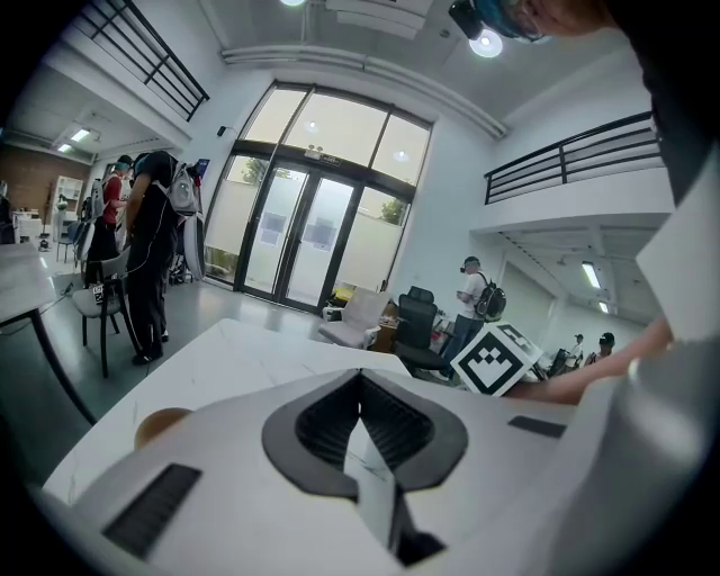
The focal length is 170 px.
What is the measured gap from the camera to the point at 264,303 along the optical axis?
2733 millimetres

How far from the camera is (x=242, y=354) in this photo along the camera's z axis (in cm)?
39.8

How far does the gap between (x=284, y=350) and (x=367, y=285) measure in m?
2.589

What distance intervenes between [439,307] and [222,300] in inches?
143.85

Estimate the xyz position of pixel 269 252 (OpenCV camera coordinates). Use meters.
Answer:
(-1.549, -0.604, 2.731)

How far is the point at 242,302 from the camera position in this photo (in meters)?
2.439

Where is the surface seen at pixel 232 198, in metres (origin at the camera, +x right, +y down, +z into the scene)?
(-2.308, -1.626, 2.477)

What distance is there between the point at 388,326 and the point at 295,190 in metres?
2.685

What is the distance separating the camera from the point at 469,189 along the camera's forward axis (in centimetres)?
266.7

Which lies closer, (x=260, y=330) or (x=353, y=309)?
(x=260, y=330)

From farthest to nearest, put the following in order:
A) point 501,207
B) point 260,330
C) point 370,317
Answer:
point 501,207
point 370,317
point 260,330

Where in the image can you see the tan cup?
(164, 423)

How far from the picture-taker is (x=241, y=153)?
2.329 metres

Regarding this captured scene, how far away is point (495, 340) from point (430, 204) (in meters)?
3.121

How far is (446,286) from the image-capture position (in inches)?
113.33

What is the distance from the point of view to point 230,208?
2499 mm

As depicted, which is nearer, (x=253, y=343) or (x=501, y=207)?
(x=253, y=343)

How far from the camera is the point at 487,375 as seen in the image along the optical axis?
0.452 feet
